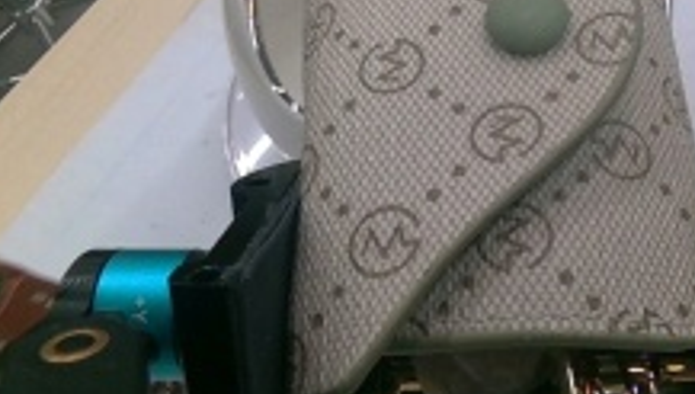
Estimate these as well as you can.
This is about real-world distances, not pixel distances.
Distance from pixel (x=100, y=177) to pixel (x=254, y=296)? I'd say 0.241 m.
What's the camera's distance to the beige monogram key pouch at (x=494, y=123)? It's 0.089 m away.
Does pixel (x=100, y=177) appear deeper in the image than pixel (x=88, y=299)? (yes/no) Yes
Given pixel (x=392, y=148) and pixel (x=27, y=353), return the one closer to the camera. The closer one is pixel (x=27, y=353).
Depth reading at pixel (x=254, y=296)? That's 0.080 m.
